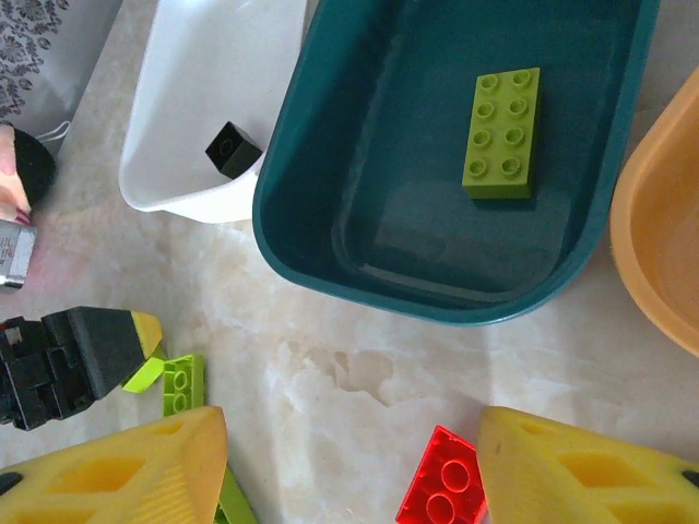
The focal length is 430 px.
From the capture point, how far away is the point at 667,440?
17.0 centimetres

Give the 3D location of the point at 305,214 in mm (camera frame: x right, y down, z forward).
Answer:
(-26, -30, 251)

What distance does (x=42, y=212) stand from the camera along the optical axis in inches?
20.46

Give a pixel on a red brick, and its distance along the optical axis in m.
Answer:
[443,485], 0.189 m

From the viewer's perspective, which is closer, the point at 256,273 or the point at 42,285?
the point at 256,273

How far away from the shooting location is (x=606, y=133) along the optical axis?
202 mm

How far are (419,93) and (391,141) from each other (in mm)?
35

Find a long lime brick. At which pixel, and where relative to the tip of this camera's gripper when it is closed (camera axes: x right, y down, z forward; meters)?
[502,132], offset (0.076, -0.102, 0.120)

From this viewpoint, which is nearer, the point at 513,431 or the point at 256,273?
the point at 513,431

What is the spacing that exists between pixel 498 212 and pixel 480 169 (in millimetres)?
25

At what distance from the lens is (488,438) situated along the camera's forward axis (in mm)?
87

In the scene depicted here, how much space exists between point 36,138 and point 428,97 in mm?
511

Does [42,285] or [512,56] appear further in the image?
[42,285]

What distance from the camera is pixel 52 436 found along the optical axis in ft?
1.27

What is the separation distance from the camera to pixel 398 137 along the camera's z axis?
0.885ft

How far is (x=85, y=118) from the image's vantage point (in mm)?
527

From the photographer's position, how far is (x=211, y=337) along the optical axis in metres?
0.32

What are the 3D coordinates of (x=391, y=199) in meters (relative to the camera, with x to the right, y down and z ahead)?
(0.025, -0.041, 0.260)

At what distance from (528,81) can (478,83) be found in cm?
2.5
